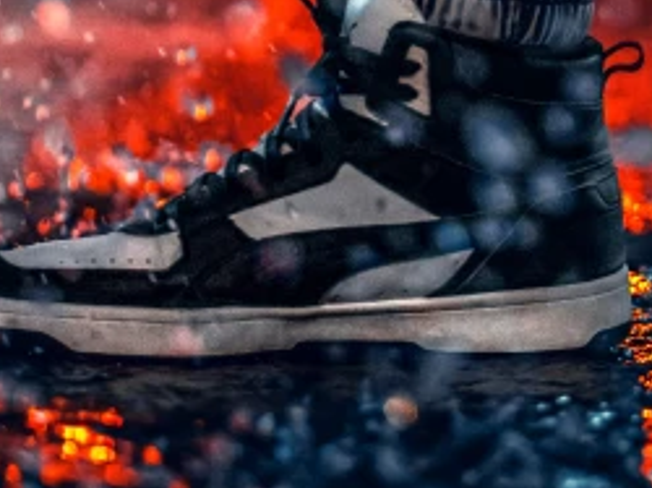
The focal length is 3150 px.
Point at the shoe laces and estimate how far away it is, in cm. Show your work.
Position in the image: (306, 105)
Edges: (173, 225), (358, 48)
Size in the image = √((358 − 173)² + (225 − 48)²) = 256 px
True size ≈ 11.5 cm
Distance from the camera = focal length × true size ÷ size in the image = 3150 × 11.5 ÷ 256 = 141.5 cm
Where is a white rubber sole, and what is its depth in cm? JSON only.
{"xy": [324, 322], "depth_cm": 138.7}
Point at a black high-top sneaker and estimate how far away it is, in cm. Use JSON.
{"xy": [361, 210], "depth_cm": 140.0}
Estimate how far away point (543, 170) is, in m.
1.420
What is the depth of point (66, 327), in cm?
136.5
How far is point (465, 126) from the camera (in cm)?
141.2
